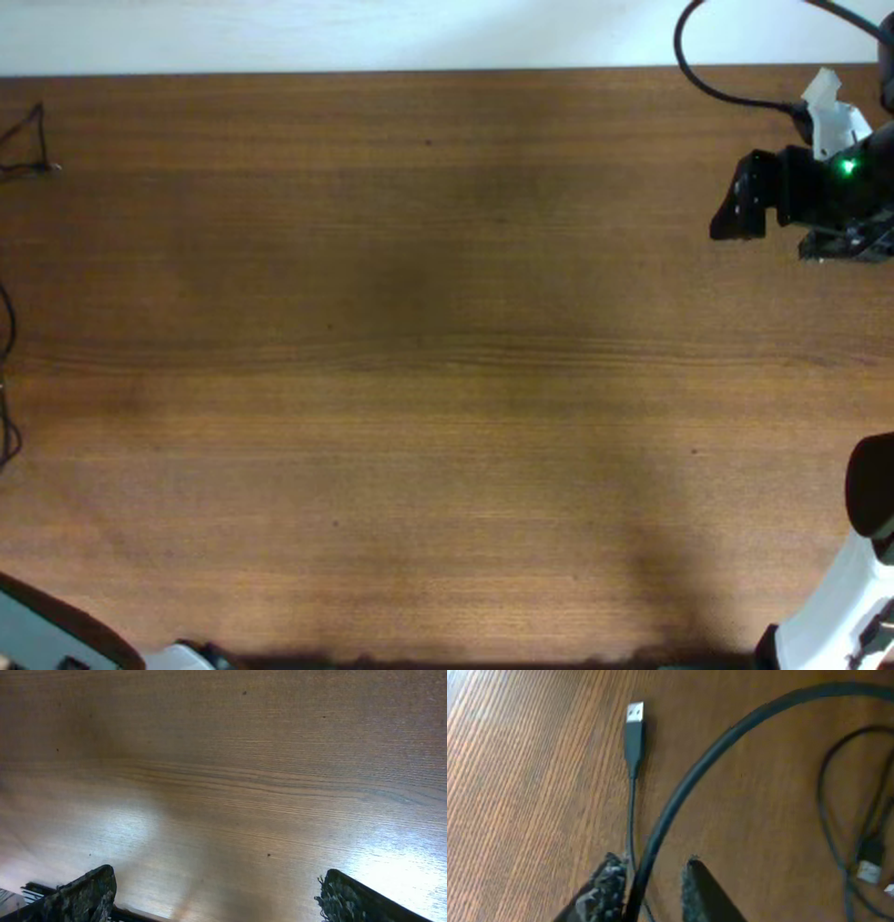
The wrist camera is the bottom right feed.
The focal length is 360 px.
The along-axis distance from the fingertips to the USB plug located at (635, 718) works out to 0.152m.
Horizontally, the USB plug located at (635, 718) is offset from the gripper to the left.
